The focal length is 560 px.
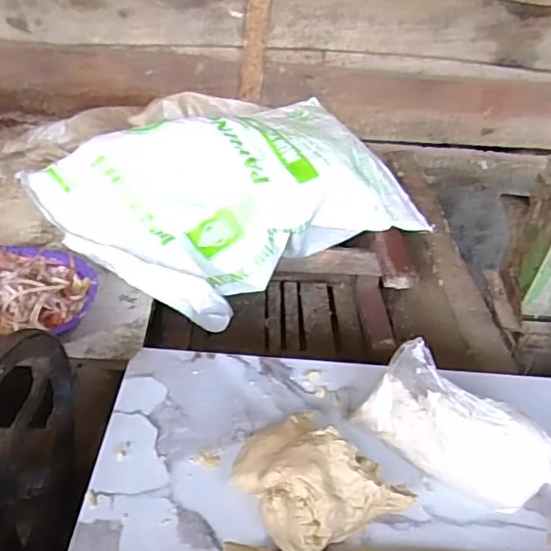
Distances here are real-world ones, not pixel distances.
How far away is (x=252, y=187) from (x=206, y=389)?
50.0 centimetres

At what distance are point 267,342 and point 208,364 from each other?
1.854 ft

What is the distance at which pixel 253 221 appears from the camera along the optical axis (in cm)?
99.9

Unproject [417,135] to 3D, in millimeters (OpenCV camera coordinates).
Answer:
(405, -399, 1603)

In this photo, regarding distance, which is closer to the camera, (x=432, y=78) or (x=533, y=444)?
(x=533, y=444)

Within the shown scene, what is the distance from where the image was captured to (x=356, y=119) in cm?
156.1

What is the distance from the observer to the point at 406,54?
1.477 metres

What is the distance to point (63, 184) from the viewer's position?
0.997m

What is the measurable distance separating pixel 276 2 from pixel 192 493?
1.217m

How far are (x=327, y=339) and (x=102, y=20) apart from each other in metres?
0.922

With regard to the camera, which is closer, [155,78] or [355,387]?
[355,387]

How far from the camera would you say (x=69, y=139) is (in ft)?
4.193

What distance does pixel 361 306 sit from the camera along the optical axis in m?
1.224

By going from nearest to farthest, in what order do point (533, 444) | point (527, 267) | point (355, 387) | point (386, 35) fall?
point (533, 444) < point (355, 387) < point (527, 267) < point (386, 35)

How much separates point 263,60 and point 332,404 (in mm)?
1096

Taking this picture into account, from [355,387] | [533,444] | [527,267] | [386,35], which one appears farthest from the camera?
[386,35]

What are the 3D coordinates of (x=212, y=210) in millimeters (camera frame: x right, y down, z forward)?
(-114, -119, 1033)

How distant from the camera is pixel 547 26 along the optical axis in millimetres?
1459

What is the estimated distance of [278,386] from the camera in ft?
1.974

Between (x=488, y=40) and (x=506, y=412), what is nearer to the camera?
(x=506, y=412)

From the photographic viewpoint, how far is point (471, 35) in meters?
1.456

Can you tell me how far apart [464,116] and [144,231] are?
1.031 metres

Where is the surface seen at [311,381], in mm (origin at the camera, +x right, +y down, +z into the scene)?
(39, 114, 608)
